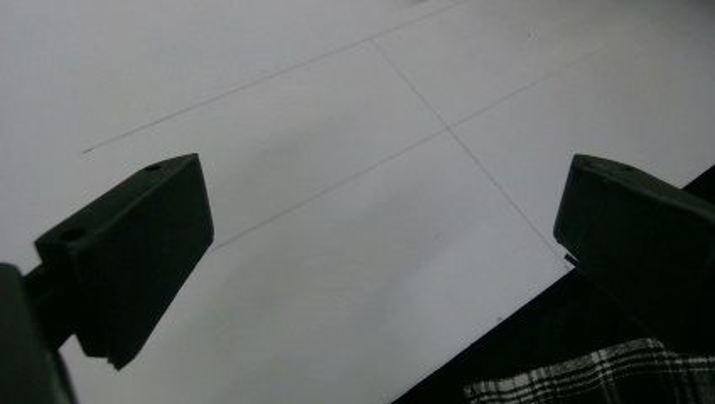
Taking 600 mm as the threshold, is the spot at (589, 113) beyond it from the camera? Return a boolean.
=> False
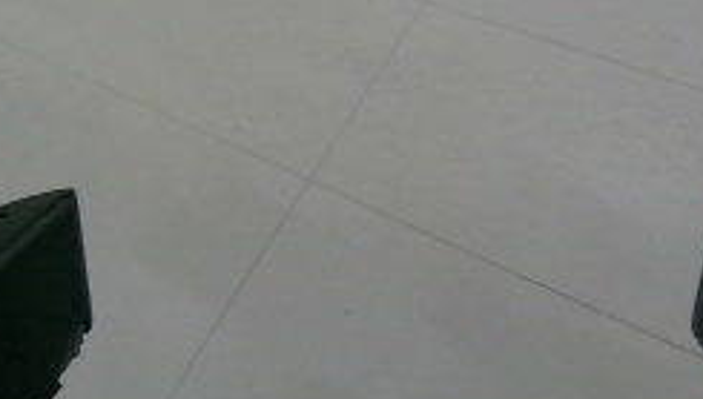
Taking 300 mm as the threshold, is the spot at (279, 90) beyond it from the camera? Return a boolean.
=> False
